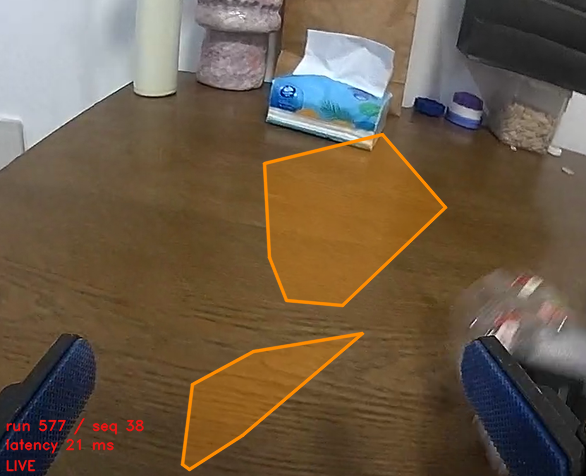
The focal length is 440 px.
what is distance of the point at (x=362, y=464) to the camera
I'd say 0.185m.
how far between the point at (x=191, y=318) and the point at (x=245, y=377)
It comes to 0.052m.
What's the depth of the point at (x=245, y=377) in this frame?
Estimated at 0.219m.
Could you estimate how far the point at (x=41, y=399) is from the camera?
Maybe 0.077m.
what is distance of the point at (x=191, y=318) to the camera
Its depth is about 0.248m.
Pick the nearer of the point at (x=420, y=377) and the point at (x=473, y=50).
The point at (x=420, y=377), it seems.
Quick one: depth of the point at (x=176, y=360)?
I'd say 0.220m.
